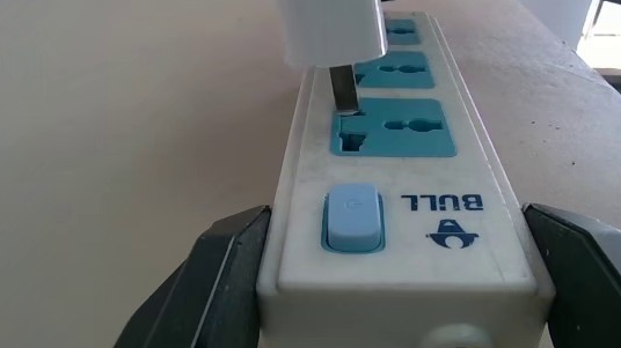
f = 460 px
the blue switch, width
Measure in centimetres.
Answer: Approx. 1.2 cm.
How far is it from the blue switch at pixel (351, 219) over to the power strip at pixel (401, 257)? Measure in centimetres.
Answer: Approx. 1.3 cm.
